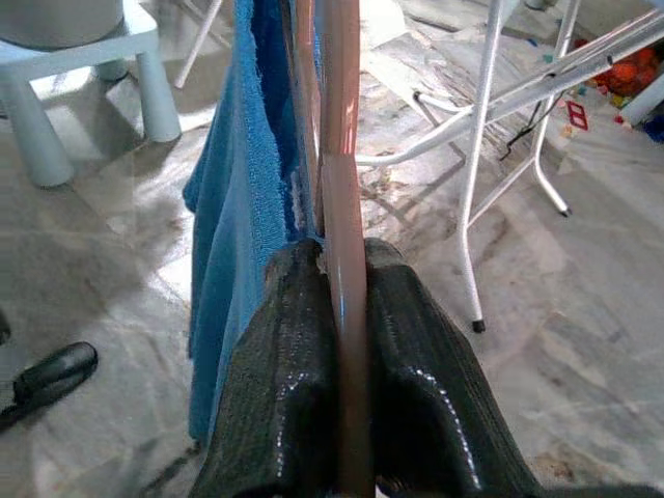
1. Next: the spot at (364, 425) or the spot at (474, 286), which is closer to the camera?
spot at (364, 425)
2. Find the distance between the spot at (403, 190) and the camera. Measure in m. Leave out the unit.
1.159
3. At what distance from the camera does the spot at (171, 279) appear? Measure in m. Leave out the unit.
0.877
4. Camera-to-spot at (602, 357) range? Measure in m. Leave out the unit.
1.042
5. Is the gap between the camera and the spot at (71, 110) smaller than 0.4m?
no
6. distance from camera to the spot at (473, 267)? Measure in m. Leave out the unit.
1.081
